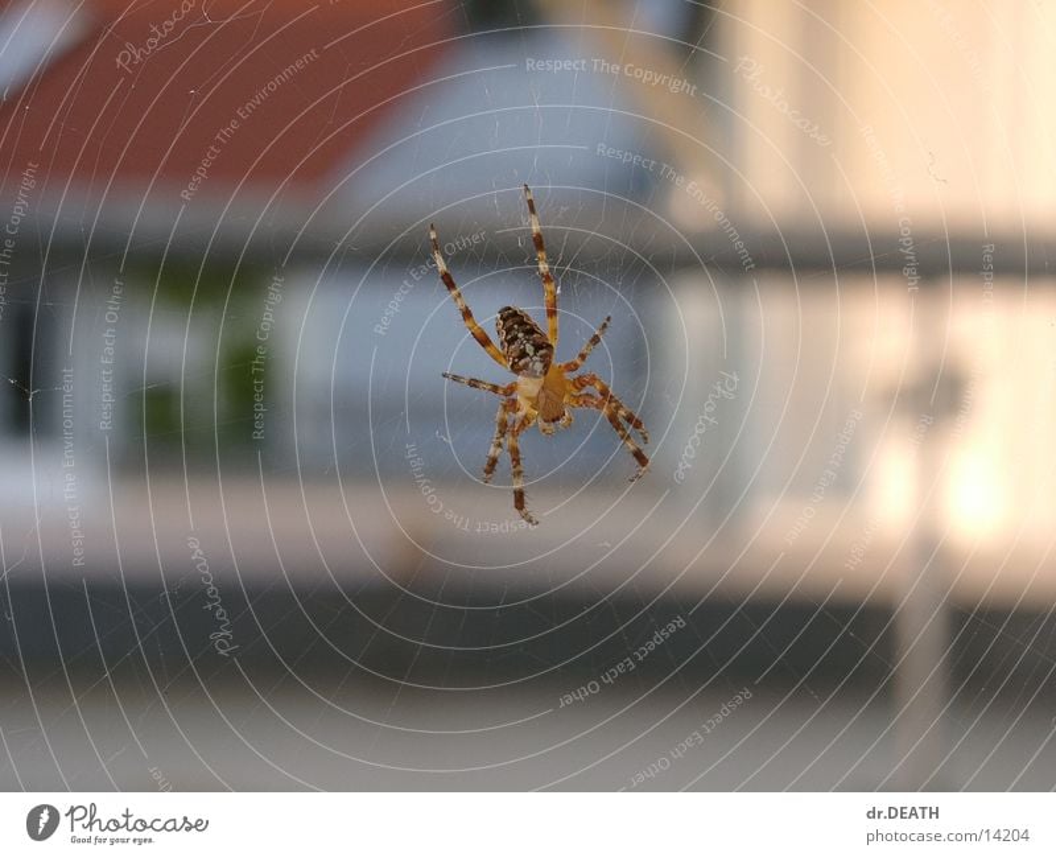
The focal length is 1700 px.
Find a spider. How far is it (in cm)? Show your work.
Location: (537, 373)
Edges: (432, 225), (632, 481)
Size in the image = sqrt((632 - 432)**2 + (481 - 225)**2) = 325 px
Real size ~ 3.0 cm
Depth = focal length * real size / size in the image = 1700 * 3.0 / 325 = 15.7 cm
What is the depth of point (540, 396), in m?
0.16
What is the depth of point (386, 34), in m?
0.15
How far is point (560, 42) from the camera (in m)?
0.15
